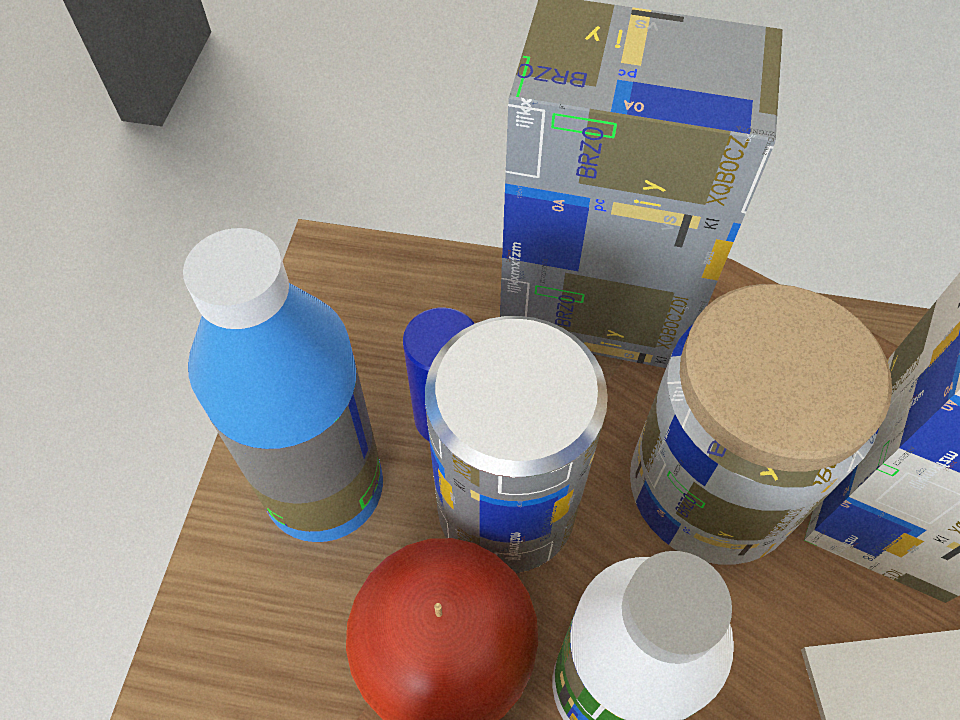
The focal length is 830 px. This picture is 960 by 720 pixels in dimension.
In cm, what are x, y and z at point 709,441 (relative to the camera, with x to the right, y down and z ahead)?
(8.5, 3.0, 30.8)

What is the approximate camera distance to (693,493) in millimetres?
336

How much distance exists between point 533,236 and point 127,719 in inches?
10.74

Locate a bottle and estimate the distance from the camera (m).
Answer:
(646, 641), 0.239 m

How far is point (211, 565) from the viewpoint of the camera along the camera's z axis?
1.277ft

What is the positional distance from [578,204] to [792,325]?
0.099 m

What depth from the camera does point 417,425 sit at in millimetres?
418

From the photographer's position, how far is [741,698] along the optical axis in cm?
35.9

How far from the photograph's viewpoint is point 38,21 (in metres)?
1.944

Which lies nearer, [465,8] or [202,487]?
[202,487]

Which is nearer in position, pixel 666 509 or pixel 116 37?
pixel 666 509

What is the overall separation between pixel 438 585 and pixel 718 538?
0.125 m

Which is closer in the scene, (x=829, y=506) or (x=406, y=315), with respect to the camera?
(x=829, y=506)

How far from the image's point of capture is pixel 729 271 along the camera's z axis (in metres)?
0.475

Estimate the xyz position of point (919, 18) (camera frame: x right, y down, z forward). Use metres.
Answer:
(1.032, -0.802, 1.955)

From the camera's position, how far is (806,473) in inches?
11.85

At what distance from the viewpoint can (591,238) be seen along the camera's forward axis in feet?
1.203

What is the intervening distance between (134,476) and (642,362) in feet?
3.748
